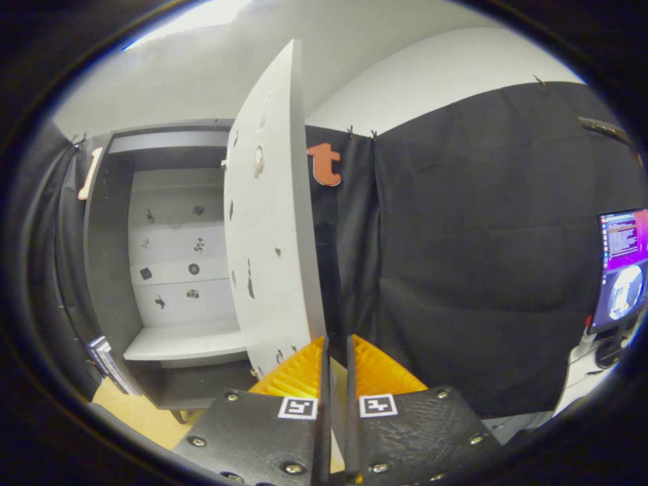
Question: Relative to the camera, is the spot at pixel (343, 196) nearer than the spot at pixel (225, 328)?
Answer: No.

Question: If I'm looking through this camera, how far away is the spot at pixel (414, 190)? Roughly is fine.
Answer: 956 mm, roughly.

Question: How far away from the viewer does the spot at pixel (181, 131) sit? Roughly is fine.
Answer: Roughly 430 mm.

Question: The spot at pixel (399, 210) is how far from the camera? Roughly is fine.
Answer: The depth is 1043 mm.

Question: Estimate the distance between the camera and the spot at pixel (424, 205). Roughly is fine.
Answer: The camera is 906 mm from the spot at pixel (424, 205).

Question: Could you estimate how far the spot at pixel (396, 131) is from the camera? Roughly is fine.
Answer: Estimated at 1029 mm.

